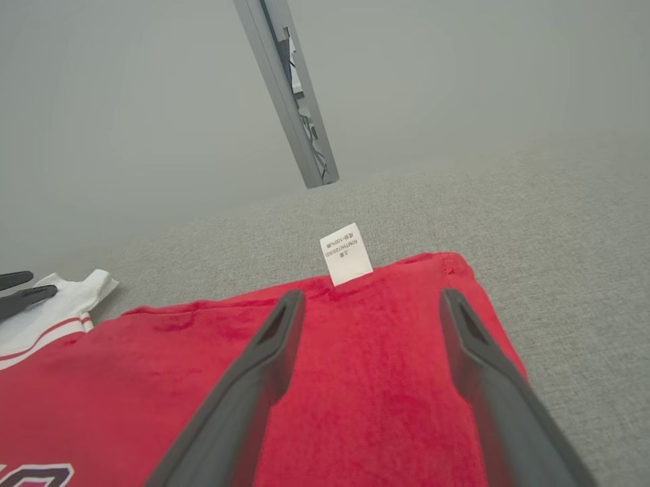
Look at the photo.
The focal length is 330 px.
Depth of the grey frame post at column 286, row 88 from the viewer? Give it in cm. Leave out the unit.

57.3

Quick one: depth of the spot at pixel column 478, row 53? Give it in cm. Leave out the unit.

51.1

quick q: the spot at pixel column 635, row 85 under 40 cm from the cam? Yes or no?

No

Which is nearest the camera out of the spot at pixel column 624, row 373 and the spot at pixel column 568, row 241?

spot at pixel column 624, row 373

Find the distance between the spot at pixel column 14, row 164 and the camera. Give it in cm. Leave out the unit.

66.6

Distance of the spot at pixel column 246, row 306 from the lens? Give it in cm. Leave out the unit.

22.2

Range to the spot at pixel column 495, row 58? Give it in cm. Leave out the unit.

51.3

